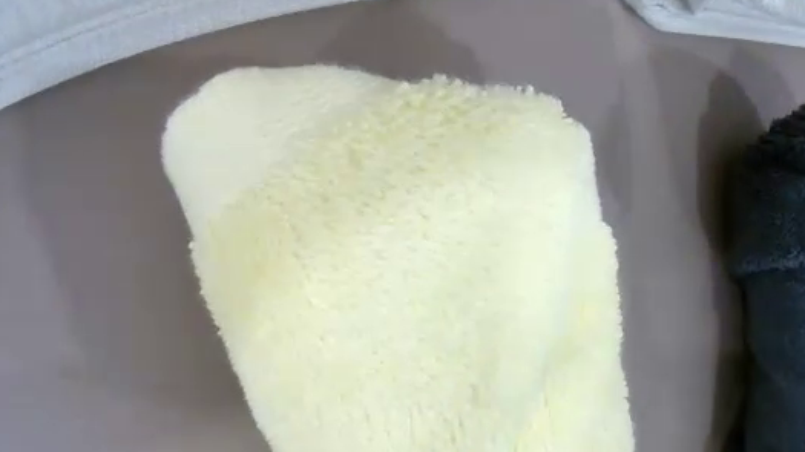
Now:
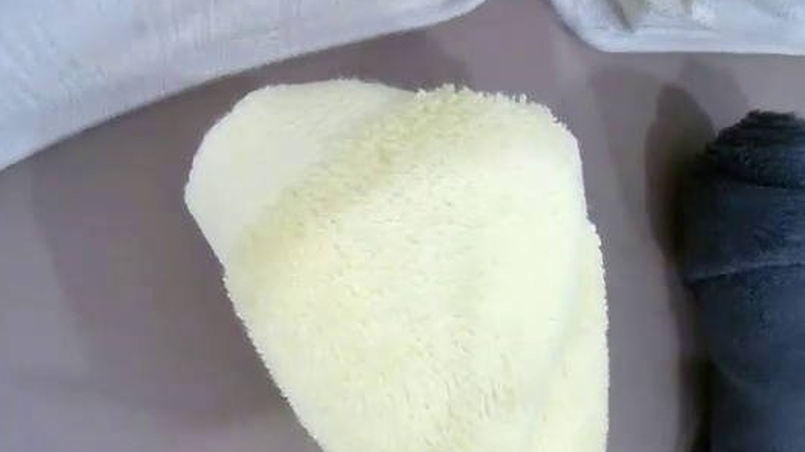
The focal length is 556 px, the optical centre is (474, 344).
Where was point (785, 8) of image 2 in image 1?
out of view
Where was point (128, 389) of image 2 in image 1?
[136, 371]
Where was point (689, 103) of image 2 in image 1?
[739, 92]
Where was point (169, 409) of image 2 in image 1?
[182, 395]
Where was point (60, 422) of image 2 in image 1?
[57, 406]
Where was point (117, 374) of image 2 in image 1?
[124, 353]
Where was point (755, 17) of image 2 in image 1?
out of view
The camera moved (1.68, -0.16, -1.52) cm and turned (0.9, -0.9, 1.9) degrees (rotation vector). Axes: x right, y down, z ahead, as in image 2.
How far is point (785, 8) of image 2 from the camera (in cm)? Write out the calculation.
Same point in image 1: out of view, so can't triangulate
Depth by eye ≈ 12.2 cm
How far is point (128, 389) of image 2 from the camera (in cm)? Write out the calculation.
Same point in image 1: (136, 371)
Lens distortion: too large to triangulate
Depth by eye ≈ 13.9 cm
